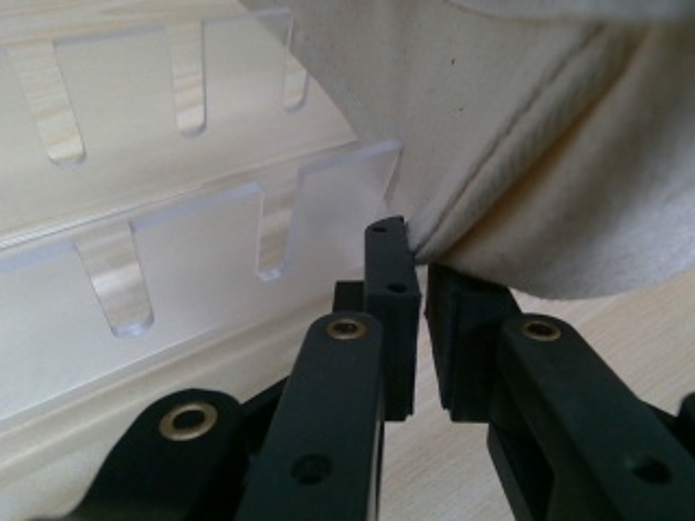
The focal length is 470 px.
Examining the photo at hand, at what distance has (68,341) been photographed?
0.118 m

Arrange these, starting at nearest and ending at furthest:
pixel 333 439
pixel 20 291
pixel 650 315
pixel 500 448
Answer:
1. pixel 333 439
2. pixel 500 448
3. pixel 20 291
4. pixel 650 315

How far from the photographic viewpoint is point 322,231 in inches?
4.86

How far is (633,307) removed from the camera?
0.620 ft

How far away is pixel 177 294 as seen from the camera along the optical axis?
124 mm

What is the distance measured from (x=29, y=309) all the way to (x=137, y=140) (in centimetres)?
7.7

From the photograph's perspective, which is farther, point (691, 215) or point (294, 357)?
point (294, 357)

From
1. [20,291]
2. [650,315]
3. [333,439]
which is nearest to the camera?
[333,439]

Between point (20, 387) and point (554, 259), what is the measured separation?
0.424 ft

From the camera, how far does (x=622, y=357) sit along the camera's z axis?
17.6cm

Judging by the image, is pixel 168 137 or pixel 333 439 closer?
pixel 333 439

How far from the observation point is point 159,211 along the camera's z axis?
0.333 feet

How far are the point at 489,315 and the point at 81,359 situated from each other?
0.104 meters

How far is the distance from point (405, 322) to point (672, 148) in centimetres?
4.9

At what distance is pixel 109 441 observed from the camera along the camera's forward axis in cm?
13.9

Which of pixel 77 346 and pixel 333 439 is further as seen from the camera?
pixel 77 346

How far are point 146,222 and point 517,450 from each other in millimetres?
83

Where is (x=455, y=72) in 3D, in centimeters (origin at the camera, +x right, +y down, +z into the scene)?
(2.1, -3.6, 8.8)

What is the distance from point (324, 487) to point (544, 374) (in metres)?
0.035

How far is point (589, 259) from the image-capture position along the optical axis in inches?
3.21

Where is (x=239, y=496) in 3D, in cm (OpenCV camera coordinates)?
(-1.4, 3.0, 6.2)

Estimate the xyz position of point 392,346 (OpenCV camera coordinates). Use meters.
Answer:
(0.008, 0.015, 0.084)

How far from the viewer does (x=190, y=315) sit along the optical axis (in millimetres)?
136
